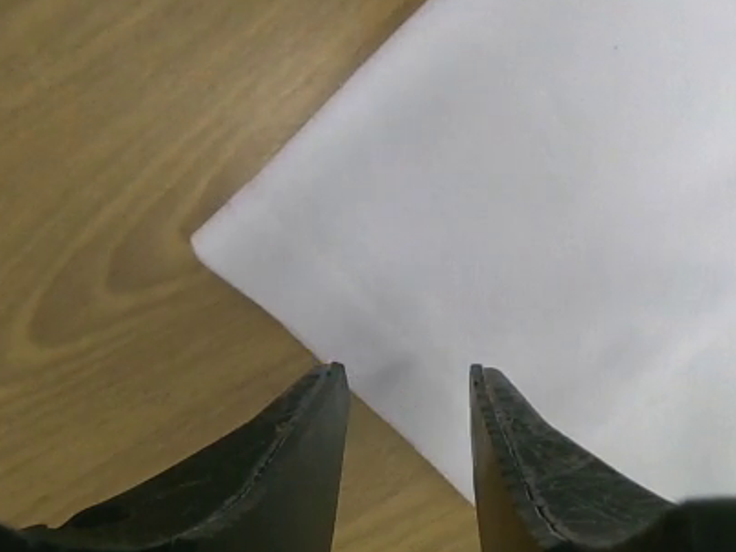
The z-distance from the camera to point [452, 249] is 17.5 centimetres.
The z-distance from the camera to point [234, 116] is 17.0 centimetres.
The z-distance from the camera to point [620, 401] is 18.4 centimetres.
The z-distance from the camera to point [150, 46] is 16.7 centimetres.
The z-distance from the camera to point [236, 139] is 17.1 centimetres.
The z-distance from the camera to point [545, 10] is 15.7 centimetres.
